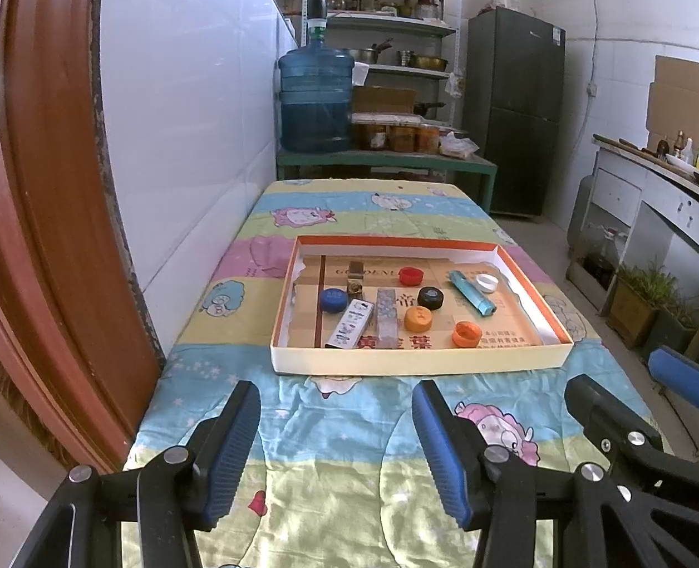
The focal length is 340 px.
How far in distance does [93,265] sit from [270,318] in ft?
0.662

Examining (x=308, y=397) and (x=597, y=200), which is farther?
(x=597, y=200)

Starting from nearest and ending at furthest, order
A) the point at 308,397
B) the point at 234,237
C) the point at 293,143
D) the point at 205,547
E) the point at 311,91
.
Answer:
the point at 205,547
the point at 308,397
the point at 234,237
the point at 311,91
the point at 293,143

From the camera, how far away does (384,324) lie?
328mm

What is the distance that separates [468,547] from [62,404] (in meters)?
0.326

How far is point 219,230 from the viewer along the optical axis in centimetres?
48.3

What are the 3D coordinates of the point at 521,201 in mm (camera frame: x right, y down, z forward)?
(1246, -606, 2204)

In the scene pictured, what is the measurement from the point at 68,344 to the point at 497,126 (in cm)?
233.3

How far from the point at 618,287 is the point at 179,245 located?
1.562 meters

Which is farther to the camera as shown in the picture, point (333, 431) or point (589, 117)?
point (589, 117)

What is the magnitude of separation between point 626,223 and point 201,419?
1.594 m

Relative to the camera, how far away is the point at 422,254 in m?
0.485

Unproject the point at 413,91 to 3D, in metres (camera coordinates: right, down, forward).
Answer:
(0.251, -0.748, 1.163)

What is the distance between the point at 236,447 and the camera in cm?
8.7

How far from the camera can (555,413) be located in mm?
259

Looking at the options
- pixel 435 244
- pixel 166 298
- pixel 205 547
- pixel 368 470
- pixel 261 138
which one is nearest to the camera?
pixel 205 547

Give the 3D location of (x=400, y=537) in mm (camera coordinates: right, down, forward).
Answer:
(35, 162, 175)

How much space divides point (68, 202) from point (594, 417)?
30.0 centimetres

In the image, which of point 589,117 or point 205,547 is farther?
point 589,117

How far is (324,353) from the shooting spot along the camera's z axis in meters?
0.280

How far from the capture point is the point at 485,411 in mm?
261

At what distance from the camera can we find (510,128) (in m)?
1.910

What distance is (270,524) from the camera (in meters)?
0.177
